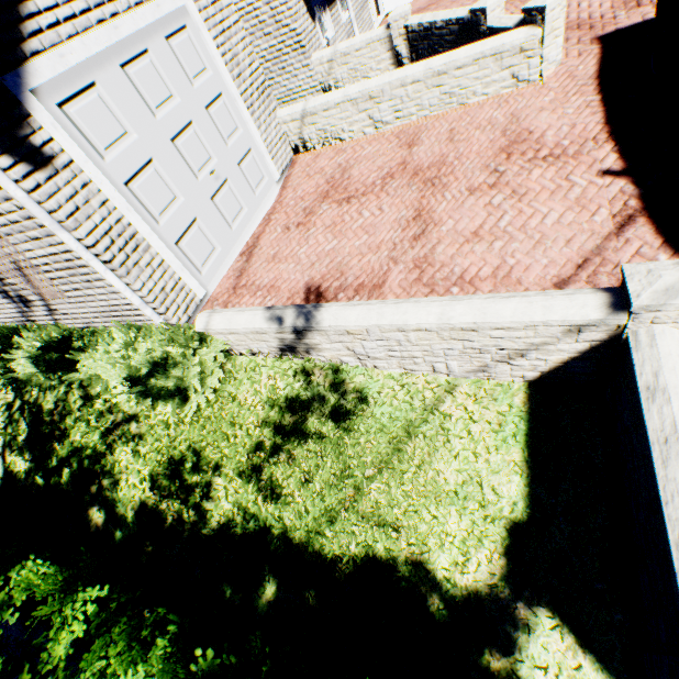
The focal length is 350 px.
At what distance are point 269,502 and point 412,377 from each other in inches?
87.8

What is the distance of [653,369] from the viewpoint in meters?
2.61

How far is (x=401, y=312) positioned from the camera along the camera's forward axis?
143 inches

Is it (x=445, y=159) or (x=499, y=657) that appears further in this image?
(x=445, y=159)

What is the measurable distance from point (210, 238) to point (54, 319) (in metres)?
3.06

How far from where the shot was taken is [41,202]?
367cm

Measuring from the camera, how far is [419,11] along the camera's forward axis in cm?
1241

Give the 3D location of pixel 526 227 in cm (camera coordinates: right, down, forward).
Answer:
(247, -147, 462)

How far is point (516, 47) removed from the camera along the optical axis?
5482 mm

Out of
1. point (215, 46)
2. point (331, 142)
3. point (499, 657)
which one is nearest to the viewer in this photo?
point (499, 657)

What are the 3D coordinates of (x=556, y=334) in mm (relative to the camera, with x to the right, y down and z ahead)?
(1981, -43, 3190)

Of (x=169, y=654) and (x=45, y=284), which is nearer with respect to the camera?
(x=169, y=654)

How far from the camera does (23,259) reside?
4.69 metres

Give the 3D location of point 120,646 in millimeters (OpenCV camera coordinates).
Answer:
(-1689, 2370, 2711)

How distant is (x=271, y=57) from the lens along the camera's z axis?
870 centimetres

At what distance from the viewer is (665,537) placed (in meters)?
2.18

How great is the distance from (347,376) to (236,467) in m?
1.79

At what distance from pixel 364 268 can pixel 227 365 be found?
8.11 feet

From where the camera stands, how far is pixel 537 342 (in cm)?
333

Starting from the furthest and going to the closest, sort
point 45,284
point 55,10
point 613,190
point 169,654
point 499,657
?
1. point 45,284
2. point 613,190
3. point 55,10
4. point 499,657
5. point 169,654

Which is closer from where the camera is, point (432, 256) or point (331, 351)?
point (331, 351)

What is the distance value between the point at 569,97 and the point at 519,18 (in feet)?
5.27

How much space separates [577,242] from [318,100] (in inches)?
215
